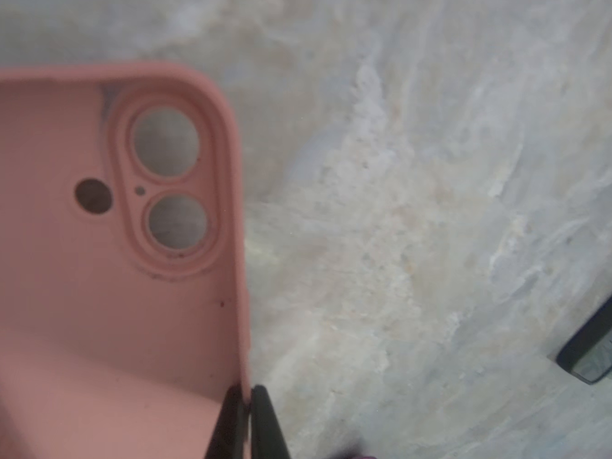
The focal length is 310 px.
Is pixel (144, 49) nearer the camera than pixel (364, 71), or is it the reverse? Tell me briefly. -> Pixel (144, 49), I think.
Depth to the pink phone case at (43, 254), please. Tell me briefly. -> Approximately 6.2cm.
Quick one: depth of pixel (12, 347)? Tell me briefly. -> 6.7cm from the camera.
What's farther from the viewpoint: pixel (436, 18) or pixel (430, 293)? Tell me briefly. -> Pixel (430, 293), by depth.
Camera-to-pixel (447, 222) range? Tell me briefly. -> Roughly 13.7cm.
